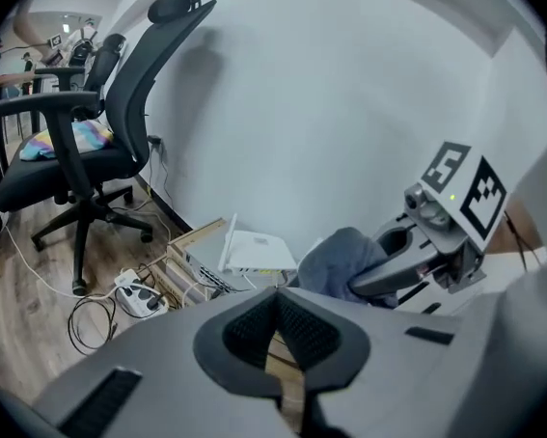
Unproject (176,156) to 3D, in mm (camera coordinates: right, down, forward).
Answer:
(-467, -296, 589)

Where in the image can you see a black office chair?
(92, 156)

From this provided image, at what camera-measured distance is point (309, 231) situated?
46.6 cm

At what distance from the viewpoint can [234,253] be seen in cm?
31.1

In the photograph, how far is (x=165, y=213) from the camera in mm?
787

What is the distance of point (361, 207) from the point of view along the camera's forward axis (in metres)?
0.38

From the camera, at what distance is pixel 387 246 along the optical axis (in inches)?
6.15

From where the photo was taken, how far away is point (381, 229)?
17.7 cm

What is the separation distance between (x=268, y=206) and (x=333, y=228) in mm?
222

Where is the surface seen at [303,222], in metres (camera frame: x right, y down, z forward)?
(0.096, 0.011, 0.463)

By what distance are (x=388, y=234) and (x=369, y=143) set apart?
0.931ft

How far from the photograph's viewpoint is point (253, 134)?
0.42 metres

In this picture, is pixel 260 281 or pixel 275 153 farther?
pixel 275 153

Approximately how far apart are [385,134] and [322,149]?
6.73 inches

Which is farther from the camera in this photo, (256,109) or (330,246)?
(256,109)

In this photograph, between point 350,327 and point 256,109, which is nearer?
point 350,327

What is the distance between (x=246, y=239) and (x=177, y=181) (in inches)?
21.75

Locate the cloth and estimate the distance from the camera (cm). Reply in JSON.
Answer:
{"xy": [339, 263], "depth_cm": 14.2}

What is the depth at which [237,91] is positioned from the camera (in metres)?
0.38
